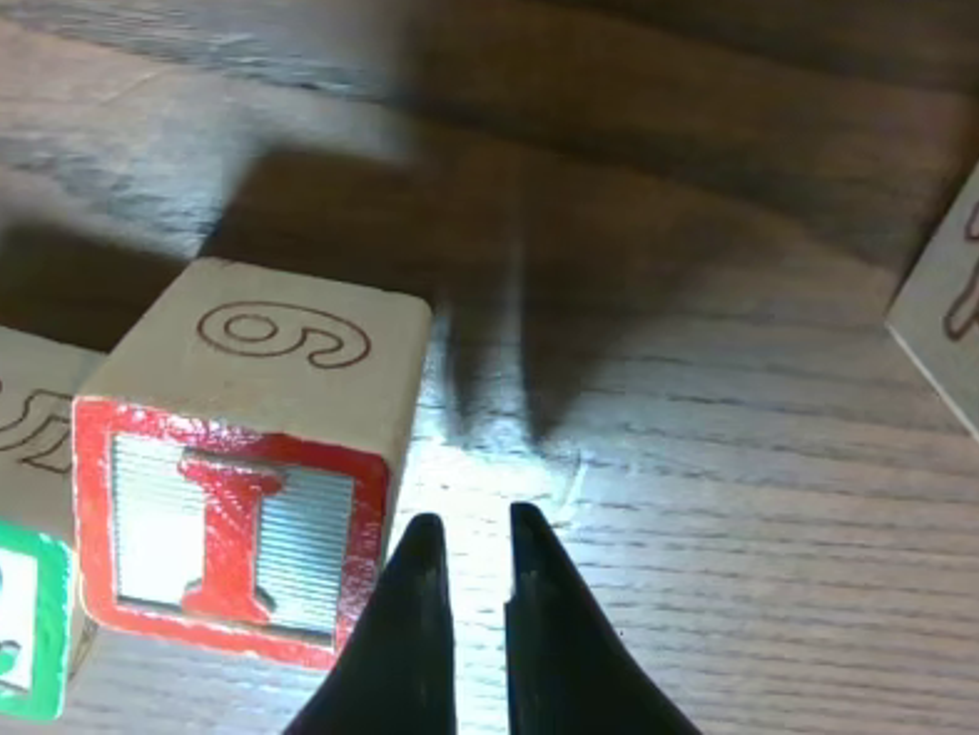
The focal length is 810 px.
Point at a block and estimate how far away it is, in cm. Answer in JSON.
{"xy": [247, 399], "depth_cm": 7.8}
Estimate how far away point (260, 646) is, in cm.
8.5
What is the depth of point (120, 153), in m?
0.09
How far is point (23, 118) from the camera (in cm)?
9.2
